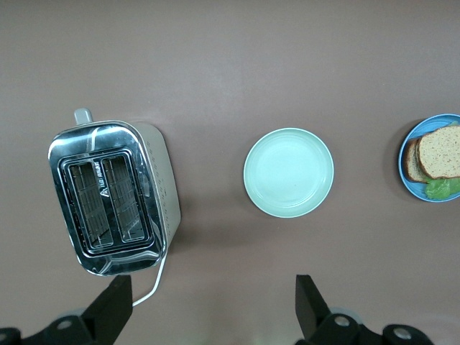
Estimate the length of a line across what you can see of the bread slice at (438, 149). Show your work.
Actual size ≈ 10.4 cm
Endpoints: (438, 129), (438, 178)
Size in the image = 178 - 129 = 49 px
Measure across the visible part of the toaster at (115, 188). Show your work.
Actual size ≈ 24.3 cm
Endpoints: (99, 121), (136, 269)
Size in the image = sqrt((136 - 99)^2 + (269 - 121)^2) = 153 px
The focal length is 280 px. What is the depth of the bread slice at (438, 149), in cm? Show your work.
Distance from the camera = focal length * actual size / size in the image = 280 * 10.4 / 49 = 59.4 cm
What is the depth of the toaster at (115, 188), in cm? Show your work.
Distance from the camera = focal length * actual size / size in the image = 280 * 24.3 / 153 = 44.5 cm
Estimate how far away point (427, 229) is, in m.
0.664
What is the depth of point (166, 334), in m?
0.683
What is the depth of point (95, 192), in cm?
46.1
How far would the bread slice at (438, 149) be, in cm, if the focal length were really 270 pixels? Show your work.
Distance from the camera = focal length * actual size / size in the image = 270 * 10.4 / 49 = 57.3 cm
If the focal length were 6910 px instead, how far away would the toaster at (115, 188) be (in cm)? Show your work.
Distance from the camera = focal length * actual size / size in the image = 6910 * 24.3 / 153 = 1097.5 cm
